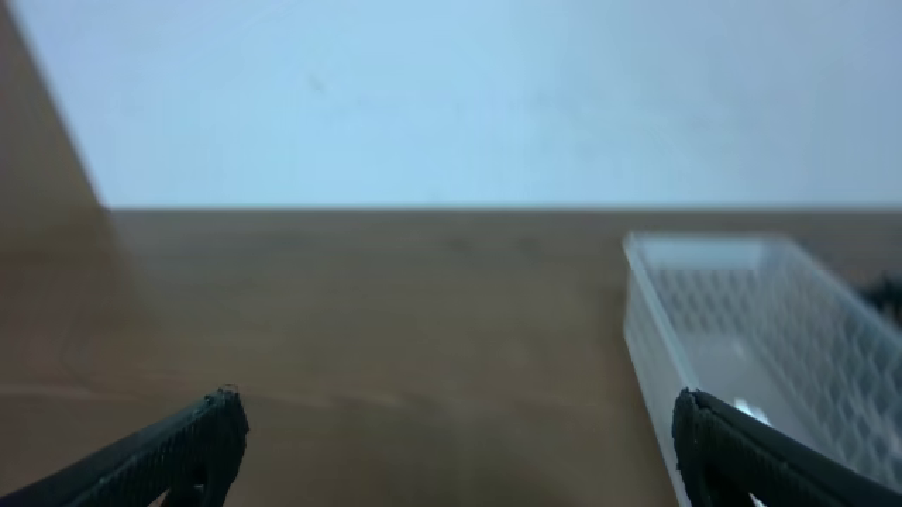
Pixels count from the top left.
| the white bin at [753, 331] sideways correction | 0.242 meters to the right |
| the white bin at [753, 331] forward offset from the fingertips along the approach axis | 0.231 meters |
